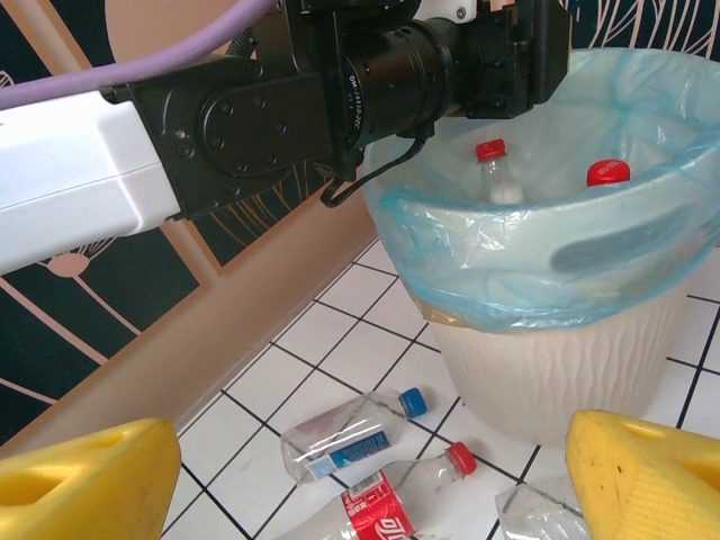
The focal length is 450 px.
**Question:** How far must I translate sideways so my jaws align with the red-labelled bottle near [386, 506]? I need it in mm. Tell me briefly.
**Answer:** It comes to 21 millimetres right.

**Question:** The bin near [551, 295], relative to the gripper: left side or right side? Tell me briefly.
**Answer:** Easy: right.

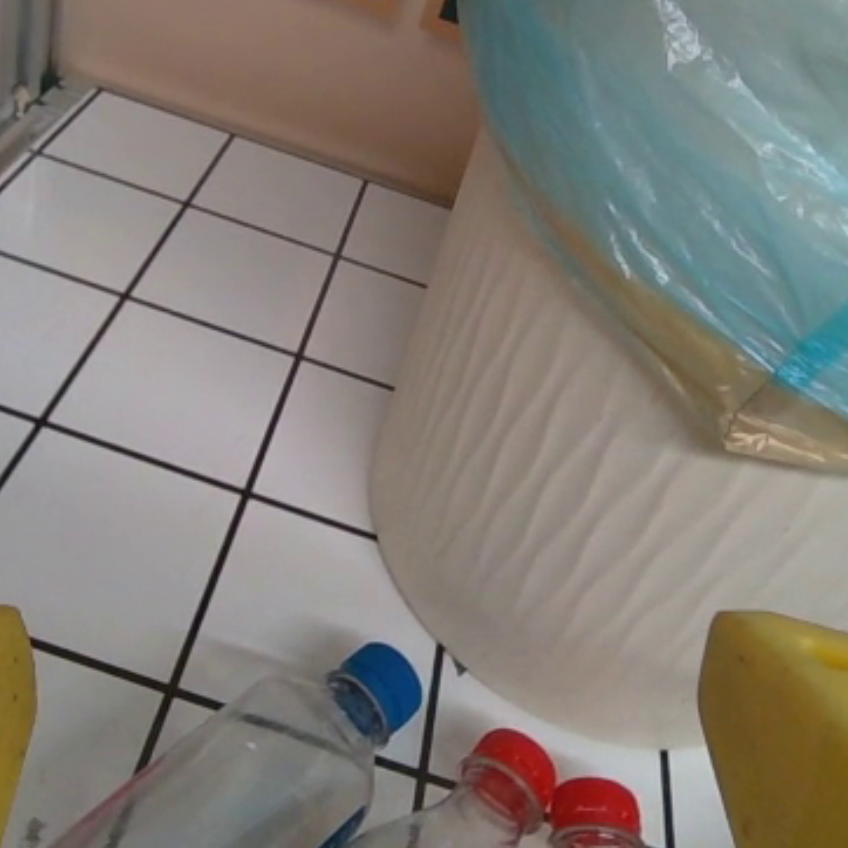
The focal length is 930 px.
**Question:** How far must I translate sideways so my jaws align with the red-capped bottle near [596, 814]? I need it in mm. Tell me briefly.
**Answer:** It comes to 78 millimetres right.

